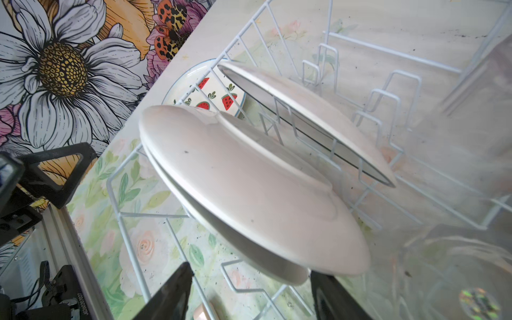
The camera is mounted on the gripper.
Quick one: gripper-relative move to the plate at 264,86, all three components, in mm? Reply in plain English.
Should be 9 millimeters right, 81 millimeters up and 46 millimeters forward.

